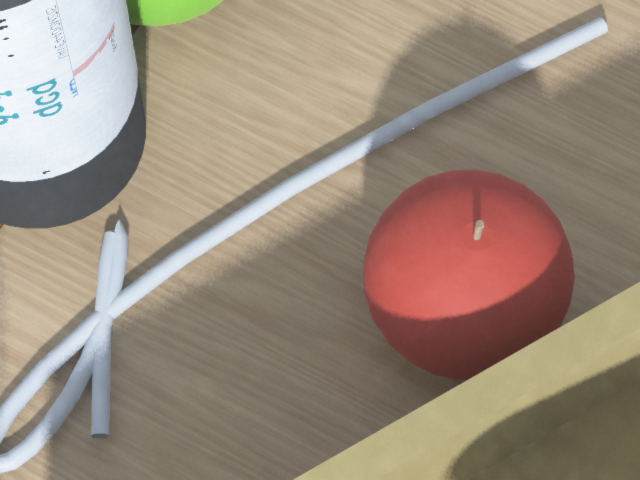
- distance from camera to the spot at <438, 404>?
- 54.6 cm.
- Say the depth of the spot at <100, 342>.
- 62.5 cm.
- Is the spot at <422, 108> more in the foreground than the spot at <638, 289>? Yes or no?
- No.
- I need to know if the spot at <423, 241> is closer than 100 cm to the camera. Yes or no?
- Yes.
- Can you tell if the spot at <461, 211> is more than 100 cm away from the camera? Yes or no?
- No.
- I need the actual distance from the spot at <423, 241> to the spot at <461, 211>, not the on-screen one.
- 1.6 cm.
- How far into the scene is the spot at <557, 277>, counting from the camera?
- 58.7 cm.
